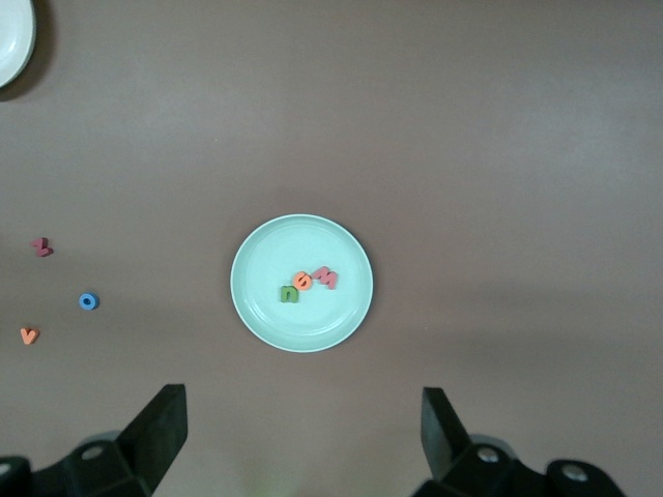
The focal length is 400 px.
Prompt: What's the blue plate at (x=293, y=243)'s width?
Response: approximately 198 mm

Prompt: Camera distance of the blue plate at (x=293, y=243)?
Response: approximately 567 mm

